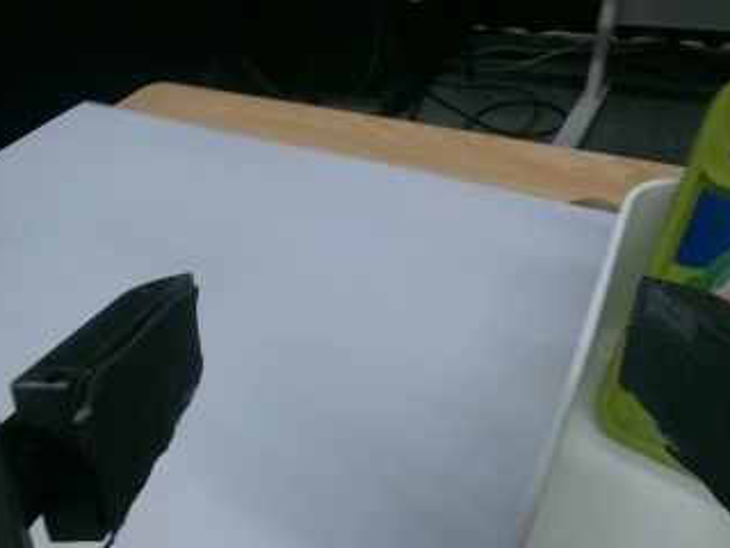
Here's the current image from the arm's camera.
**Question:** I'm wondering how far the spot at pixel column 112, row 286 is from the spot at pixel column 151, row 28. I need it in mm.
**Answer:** 1248 mm

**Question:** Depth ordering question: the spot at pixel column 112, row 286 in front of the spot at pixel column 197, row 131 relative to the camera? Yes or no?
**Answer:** yes

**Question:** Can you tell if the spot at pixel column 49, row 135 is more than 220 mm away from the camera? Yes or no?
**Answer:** yes

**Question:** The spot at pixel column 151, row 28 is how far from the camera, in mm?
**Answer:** 1311 mm

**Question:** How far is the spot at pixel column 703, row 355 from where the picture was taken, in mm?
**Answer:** 73 mm

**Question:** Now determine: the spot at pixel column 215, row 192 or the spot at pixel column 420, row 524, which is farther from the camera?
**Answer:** the spot at pixel column 215, row 192

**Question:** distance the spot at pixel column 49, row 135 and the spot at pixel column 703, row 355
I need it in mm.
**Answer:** 598 mm

